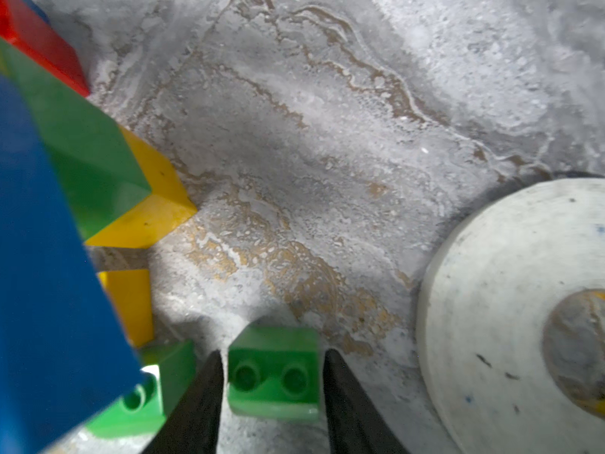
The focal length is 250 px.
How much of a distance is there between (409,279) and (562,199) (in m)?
0.064

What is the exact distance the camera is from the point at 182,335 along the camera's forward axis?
0.116 metres

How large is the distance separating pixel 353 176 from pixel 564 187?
80 mm

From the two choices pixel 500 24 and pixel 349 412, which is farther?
pixel 500 24

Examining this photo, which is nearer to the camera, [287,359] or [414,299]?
[287,359]

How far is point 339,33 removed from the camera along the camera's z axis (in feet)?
0.434

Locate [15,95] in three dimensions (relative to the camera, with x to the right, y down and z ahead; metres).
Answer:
(-0.059, -0.025, 0.046)

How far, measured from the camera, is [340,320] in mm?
117

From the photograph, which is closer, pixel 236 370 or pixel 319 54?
pixel 236 370

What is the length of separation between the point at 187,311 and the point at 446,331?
11.2 centimetres

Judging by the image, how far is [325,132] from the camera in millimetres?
126

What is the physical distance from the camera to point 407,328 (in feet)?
0.381

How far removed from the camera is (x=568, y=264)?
0.358ft

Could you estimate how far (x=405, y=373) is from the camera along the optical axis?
0.114 meters

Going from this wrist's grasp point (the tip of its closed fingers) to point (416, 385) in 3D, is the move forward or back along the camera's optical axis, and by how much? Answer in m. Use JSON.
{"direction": "forward", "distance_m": 0.018}

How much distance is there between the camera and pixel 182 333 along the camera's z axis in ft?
0.382

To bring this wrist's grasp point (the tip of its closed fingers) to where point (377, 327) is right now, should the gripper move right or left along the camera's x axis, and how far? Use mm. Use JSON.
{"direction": "right", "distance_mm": 42}

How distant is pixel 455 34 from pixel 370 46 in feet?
0.131

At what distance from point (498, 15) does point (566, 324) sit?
13.2cm

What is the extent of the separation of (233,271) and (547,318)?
4.94 inches

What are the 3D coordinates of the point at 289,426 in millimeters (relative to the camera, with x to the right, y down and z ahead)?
(-6, 80, 112)

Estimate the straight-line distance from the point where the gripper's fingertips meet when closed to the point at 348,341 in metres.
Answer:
0.036

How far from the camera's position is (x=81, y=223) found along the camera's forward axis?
0.074m

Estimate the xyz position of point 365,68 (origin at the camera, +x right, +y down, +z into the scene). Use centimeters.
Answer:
(3.0, -7.4, 13.0)

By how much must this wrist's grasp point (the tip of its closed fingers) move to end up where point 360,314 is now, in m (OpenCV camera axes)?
(0.035, -0.013, 0.021)
